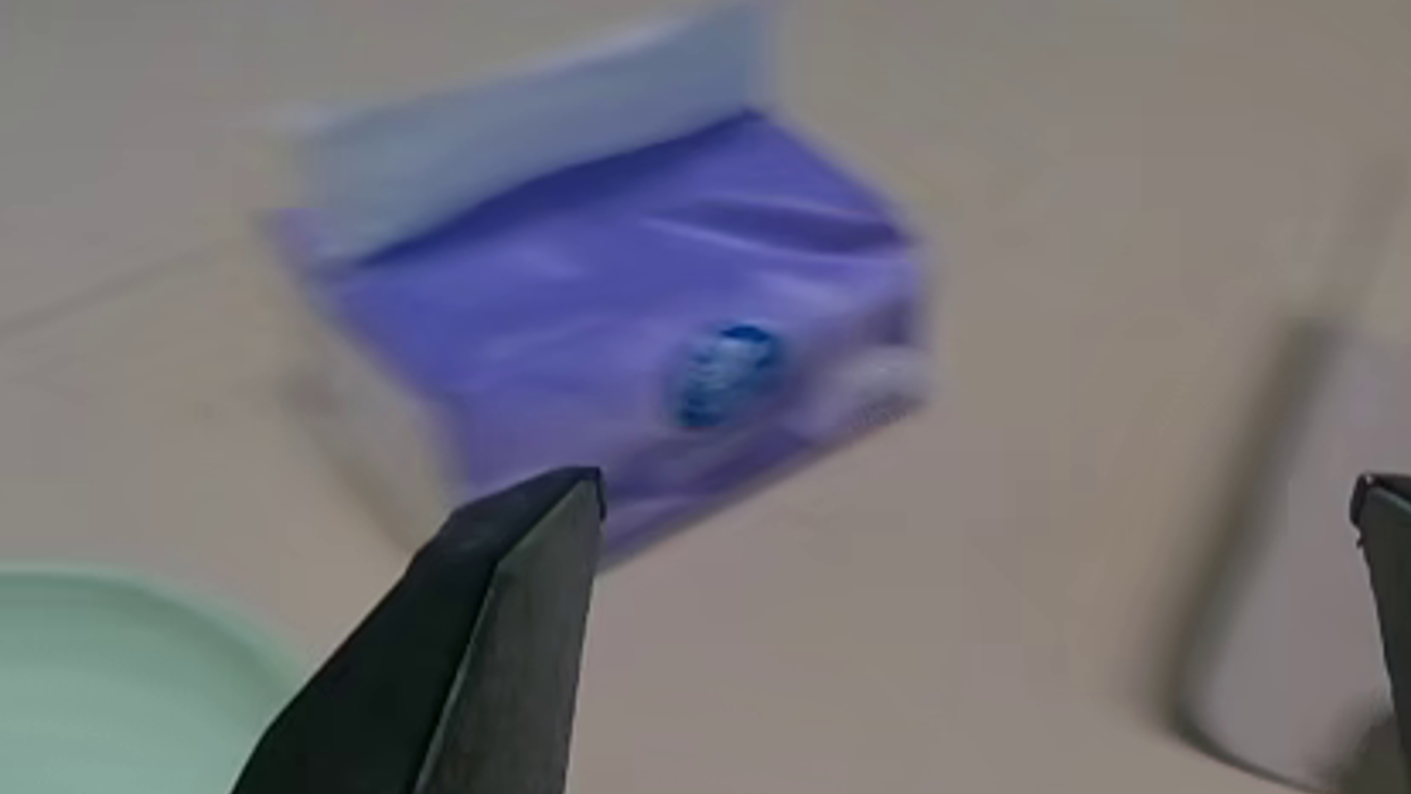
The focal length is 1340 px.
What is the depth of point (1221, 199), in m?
0.414
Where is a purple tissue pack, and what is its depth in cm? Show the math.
Location: (567, 260)
Edges: (541, 66), (670, 526)
Size in the image = sqrt((670 - 541)**2 + (526 - 66)**2) = 478 px
Actual size ~ 9.7 cm
Distance from the camera = focal length * actual size / size in the image = 1340 * 9.7 / 478 = 27.2 cm
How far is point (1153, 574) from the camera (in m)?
0.281
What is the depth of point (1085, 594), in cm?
27.7
